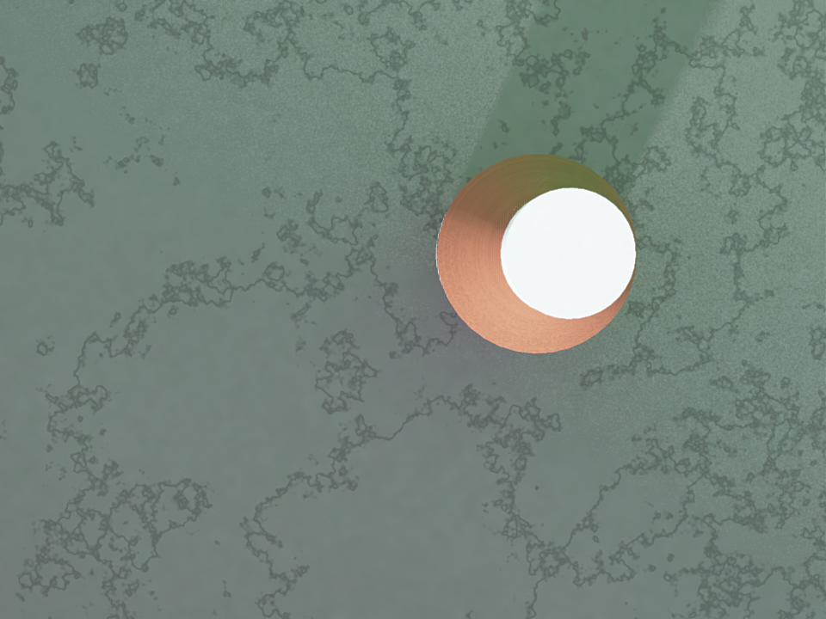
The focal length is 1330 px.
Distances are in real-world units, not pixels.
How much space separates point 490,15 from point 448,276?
178 mm

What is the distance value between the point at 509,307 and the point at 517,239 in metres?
0.062

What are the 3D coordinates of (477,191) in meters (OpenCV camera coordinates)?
(0.019, -0.034, 0.387)

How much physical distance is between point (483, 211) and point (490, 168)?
2.7 cm

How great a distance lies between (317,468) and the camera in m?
0.541

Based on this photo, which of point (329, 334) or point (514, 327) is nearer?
point (514, 327)

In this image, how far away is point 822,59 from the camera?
1.744ft

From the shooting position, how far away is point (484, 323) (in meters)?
0.389

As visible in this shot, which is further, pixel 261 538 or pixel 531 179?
pixel 261 538

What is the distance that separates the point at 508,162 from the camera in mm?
393

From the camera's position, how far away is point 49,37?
1.755 feet

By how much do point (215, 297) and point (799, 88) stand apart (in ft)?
0.820

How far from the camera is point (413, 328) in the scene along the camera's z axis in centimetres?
53.8

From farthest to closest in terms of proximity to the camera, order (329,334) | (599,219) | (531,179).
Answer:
(329,334) → (531,179) → (599,219)

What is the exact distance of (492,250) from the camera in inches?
13.88

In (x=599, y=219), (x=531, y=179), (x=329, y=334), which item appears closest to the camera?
(x=599, y=219)

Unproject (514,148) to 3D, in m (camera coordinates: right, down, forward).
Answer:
(0.041, -0.065, 0.534)

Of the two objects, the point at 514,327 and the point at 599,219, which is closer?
the point at 599,219

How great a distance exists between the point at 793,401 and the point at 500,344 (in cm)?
19.1

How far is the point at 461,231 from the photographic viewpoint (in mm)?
382

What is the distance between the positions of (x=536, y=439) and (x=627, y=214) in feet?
0.544

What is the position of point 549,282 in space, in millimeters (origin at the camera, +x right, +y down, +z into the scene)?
(31, -6, 306)

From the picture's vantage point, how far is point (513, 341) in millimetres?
392
